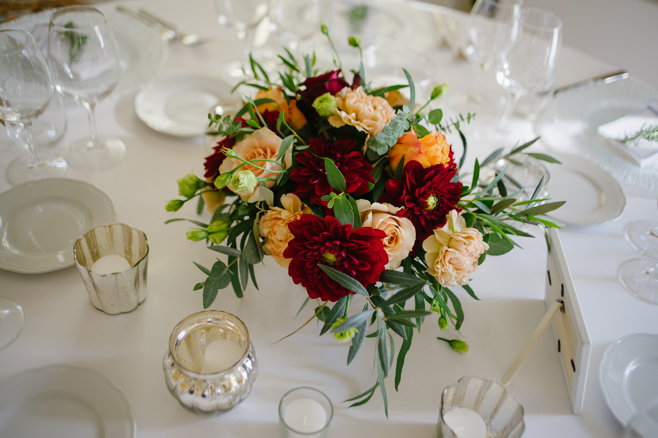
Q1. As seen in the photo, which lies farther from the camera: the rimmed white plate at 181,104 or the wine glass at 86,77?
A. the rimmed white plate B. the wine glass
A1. A.

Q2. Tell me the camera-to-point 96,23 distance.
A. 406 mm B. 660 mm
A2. B.

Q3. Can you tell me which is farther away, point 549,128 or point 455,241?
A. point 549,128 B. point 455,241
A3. A.

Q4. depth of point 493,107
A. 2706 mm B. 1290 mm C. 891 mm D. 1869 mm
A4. C.

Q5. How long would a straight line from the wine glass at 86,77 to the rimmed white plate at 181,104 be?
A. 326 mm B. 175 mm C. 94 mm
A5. B.

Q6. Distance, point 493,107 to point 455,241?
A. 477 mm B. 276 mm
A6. A.

